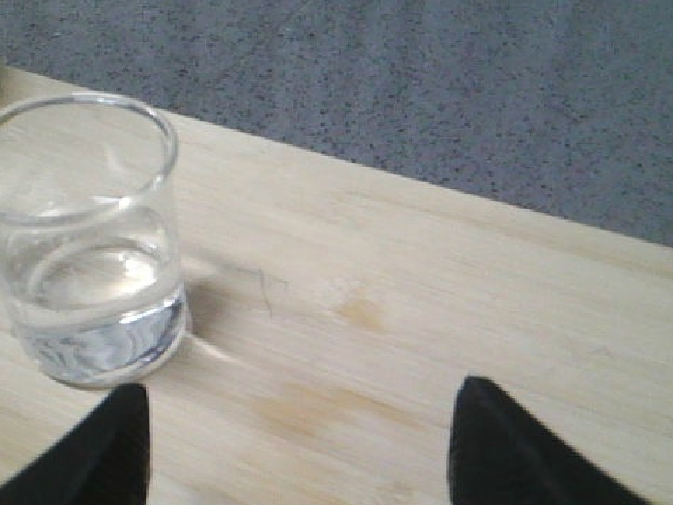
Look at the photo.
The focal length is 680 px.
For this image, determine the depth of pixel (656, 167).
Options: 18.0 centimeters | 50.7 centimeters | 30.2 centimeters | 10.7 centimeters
30.2 centimeters

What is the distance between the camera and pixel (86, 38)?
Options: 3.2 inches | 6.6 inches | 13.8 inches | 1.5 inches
13.8 inches

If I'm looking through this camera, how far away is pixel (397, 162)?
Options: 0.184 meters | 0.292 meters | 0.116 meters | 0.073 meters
0.292 meters

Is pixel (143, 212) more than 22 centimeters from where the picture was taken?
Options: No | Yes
No

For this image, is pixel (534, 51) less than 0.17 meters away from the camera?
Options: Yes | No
No

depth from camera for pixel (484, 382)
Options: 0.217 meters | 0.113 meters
0.113 meters

